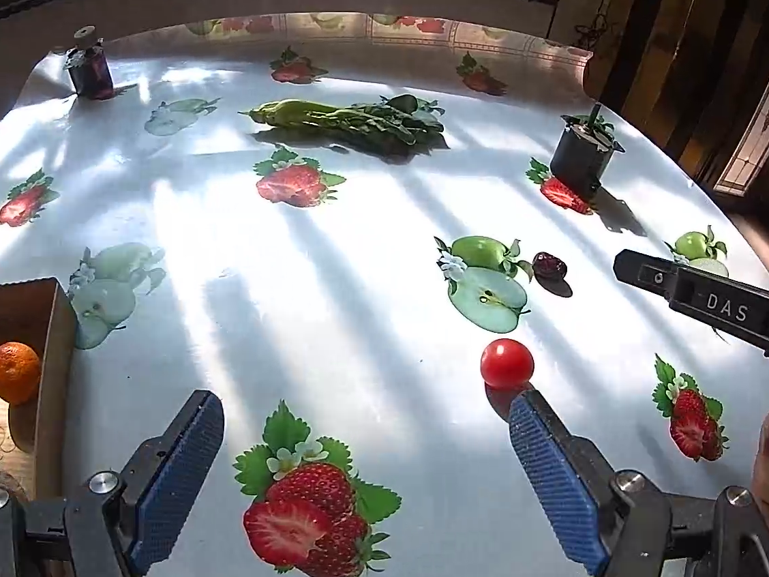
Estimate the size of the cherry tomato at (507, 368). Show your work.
True size ≈ 2.8 cm
Edge pixels: (507, 338), (507, 389)
Apparent size = 389 − 338 = 51 px
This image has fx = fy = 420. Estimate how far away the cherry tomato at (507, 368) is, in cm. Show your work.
Distance from the camera = focal length × true size / apparent size = 420 × 2.8 / 51 = 23.1 cm
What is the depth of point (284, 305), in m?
0.26
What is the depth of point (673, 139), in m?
1.10
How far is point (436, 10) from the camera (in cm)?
104.4
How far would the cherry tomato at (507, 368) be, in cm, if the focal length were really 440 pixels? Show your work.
Distance from the camera = focal length × true size / apparent size = 440 × 2.8 / 51 = 24.2 cm
